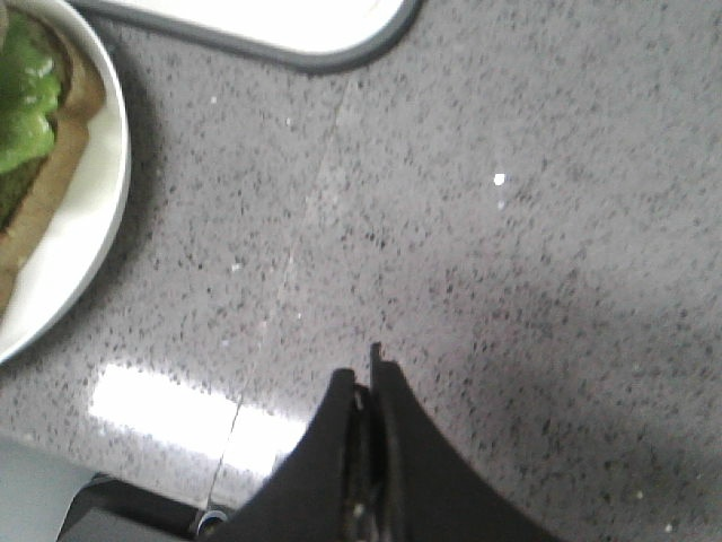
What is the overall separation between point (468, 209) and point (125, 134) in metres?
0.138

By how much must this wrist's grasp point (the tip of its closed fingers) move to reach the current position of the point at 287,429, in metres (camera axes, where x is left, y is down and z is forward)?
(0.030, 0.033, 0.093)

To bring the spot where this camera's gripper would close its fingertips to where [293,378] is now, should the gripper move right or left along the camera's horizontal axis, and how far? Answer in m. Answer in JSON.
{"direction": "left", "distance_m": 0.027}

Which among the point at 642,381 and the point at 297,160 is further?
the point at 297,160

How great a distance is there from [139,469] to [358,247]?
4.64 inches

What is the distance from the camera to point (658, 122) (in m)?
0.226

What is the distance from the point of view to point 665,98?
0.228 metres

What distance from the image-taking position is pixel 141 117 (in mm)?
243

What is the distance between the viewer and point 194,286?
22.5 centimetres

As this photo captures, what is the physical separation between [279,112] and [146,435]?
5.54 inches

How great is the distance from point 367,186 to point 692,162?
12.9cm

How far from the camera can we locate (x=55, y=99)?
0.208 metres

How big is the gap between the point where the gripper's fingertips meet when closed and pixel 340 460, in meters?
0.038

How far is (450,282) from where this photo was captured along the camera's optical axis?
218 millimetres

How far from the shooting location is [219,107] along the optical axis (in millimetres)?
242

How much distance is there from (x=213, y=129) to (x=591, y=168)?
0.158 metres

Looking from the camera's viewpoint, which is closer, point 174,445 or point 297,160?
point 174,445

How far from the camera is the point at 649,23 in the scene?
0.236 m

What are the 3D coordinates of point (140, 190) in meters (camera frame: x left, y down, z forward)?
(0.092, -0.029, 0.236)

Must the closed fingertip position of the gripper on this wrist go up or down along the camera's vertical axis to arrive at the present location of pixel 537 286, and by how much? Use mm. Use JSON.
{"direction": "up", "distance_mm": 21}

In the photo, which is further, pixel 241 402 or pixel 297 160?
pixel 297 160

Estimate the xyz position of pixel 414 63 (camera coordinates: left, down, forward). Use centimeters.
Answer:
(-2.5, -8.4, 24.0)

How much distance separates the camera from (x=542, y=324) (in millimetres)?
212

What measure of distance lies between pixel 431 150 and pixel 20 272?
0.174 m

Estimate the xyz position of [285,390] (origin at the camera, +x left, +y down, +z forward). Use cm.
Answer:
(2.7, 5.1, 21.3)
